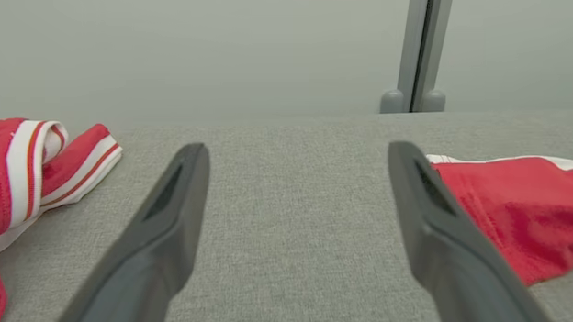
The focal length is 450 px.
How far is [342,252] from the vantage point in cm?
27.9

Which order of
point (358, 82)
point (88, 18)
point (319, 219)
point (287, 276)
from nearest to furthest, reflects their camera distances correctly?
point (287, 276) → point (319, 219) → point (88, 18) → point (358, 82)

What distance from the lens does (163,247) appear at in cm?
8.1

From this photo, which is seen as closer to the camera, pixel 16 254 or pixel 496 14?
pixel 16 254

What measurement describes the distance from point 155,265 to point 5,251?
0.26 meters

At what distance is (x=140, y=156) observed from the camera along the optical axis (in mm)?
384

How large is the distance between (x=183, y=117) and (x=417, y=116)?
452 millimetres

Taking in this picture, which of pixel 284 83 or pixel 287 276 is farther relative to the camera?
pixel 284 83

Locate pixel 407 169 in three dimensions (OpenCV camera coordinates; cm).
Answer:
(2.6, 0.2, 9.4)

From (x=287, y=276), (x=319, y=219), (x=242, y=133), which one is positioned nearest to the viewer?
(x=287, y=276)

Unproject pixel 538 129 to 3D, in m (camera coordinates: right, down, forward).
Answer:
(0.241, -0.029, 0.414)

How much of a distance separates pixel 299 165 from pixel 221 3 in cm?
40.6

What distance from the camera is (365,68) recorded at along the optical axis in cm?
74.4

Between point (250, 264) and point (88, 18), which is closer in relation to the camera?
point (250, 264)

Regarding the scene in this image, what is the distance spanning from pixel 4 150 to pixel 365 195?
23.1cm

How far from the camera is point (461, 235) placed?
0.08m

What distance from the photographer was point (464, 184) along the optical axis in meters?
0.29

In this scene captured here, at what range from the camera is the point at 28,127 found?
28.7 centimetres

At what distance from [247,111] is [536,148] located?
0.50m

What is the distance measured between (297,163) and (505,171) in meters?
0.16

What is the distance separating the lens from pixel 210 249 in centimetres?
28.4

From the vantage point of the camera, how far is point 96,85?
2.420ft

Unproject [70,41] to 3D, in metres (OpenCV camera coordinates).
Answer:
(-0.331, -0.184, 0.694)
